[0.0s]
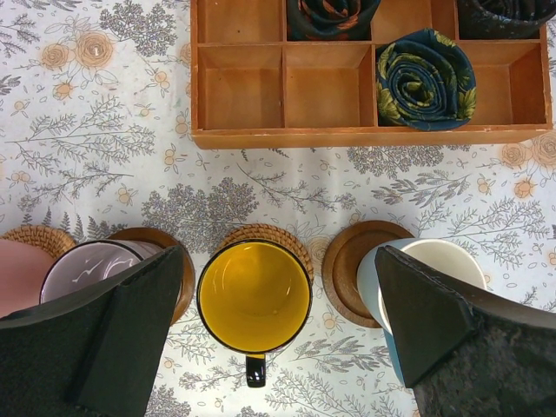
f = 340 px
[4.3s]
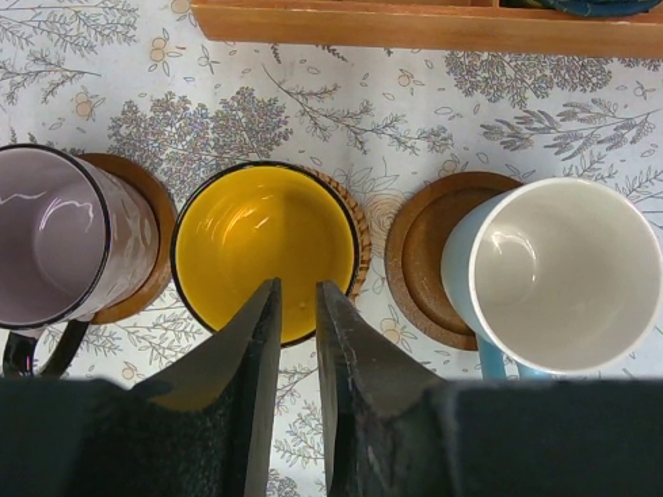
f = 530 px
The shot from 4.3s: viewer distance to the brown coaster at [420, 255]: 32.9 cm.
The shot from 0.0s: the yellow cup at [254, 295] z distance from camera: 34.1 cm.
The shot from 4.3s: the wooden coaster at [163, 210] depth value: 32.8 cm.
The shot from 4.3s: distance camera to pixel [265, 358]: 9.8 cm.
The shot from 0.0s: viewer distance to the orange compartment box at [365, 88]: 34.1 cm.
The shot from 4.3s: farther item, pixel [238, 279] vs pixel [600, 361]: Pixel [238, 279].
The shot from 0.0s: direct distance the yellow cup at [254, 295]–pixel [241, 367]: 7.7 cm.
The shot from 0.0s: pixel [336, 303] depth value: 34.6 cm.
